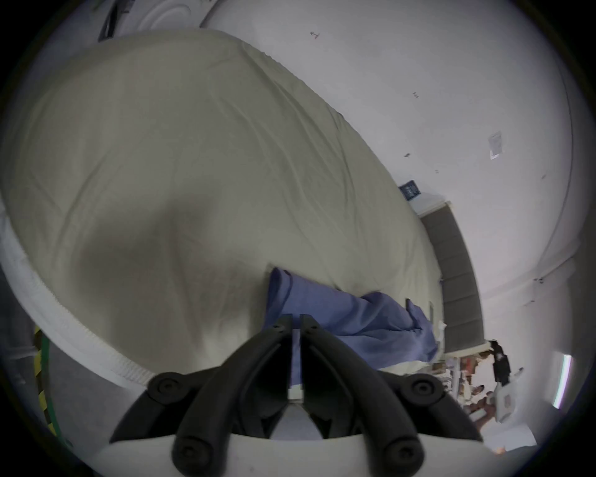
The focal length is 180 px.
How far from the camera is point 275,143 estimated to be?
0.883 ft

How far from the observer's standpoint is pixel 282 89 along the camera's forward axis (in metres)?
0.40

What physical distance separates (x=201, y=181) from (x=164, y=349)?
15.5cm

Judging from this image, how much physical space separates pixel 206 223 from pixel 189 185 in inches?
1.69

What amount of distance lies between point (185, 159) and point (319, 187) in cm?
22.4

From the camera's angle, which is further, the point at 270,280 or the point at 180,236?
the point at 270,280

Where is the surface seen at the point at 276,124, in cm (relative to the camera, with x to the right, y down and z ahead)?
(-4.2, -22.3, 29.4)

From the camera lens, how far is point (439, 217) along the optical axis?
3.862 feet

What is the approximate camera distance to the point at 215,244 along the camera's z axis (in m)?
0.15

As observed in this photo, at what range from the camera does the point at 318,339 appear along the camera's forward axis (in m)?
0.08

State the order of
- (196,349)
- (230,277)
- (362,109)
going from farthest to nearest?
(362,109) > (230,277) > (196,349)

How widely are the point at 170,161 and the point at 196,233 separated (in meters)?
0.08

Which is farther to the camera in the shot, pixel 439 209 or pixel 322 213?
pixel 439 209

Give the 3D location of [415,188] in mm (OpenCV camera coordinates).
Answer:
(962, -420, 1203)

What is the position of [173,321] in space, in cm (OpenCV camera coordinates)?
(-9.5, 6.3, 10.2)

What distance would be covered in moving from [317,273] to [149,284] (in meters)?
0.19

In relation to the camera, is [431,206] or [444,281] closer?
[444,281]

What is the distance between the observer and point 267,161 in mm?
239

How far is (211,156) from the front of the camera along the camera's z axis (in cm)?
17.3

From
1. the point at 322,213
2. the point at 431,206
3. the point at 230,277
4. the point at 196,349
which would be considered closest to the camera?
the point at 196,349

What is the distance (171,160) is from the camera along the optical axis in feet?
0.45

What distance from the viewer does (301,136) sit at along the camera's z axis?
0.34 m

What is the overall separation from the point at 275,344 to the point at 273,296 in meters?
0.09
